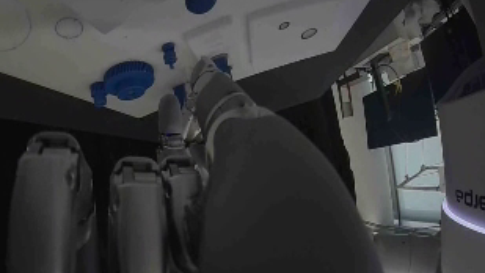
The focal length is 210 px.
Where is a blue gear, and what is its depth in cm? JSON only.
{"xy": [129, 80], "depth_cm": 21.7}
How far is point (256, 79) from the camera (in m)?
0.37
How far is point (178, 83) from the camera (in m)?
0.30
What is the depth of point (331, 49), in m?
0.31
